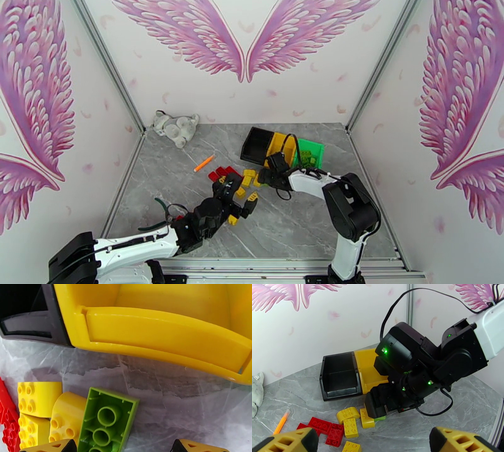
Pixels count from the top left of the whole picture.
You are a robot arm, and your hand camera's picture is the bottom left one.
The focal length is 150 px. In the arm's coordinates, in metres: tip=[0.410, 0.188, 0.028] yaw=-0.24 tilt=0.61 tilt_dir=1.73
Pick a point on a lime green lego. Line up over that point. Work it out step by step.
Lime green lego: pixel (107, 430)
Spot straight below the gripper: (127, 446)
Error right in the picture ≈ -0.011 m
Error up in the picture ≈ 0.013 m
Picture right, in the arm's axes = (cos(yaw), sin(yaw)) = (cos(-0.24), sin(-0.24)) = (0.971, -0.238)
Picture up, in the arm's axes = (-sin(yaw), cos(yaw)) = (0.238, 0.971)
Move = error right × picture right + error up × picture up = -0.011 × (0.971, -0.238) + 0.013 × (0.238, 0.971) = (-0.008, 0.015) m
Goal = tip + move = (0.410, 0.188) + (-0.008, 0.015) = (0.402, 0.203) m
Length of the move = √((-0.008)² + 0.015²) = 0.017 m
Lined up before moving (within 0.02 m)? 0.017 < 0.02, so yes
